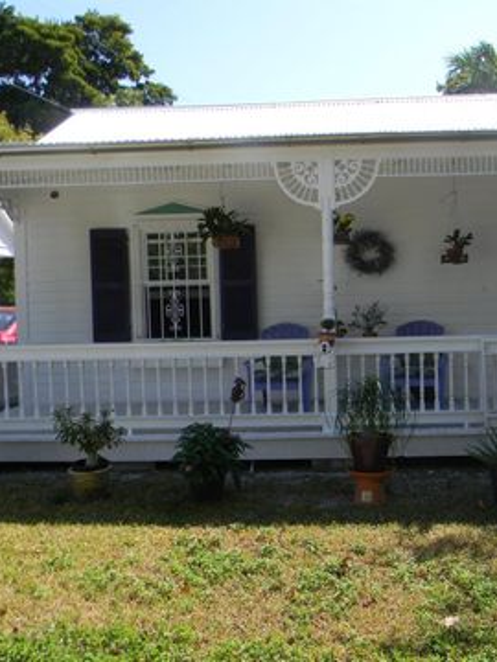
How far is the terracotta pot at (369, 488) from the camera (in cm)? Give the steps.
Edge pixels: (351, 477), (388, 477)
Actual span ≈ 29.1 cm
Span in pixels = 388 - 351 = 37 px
Focal length ≈ 780 px
Depth = focal length * actual span / span in pixels = 780 * 29.1 / 37 = 613.5 cm
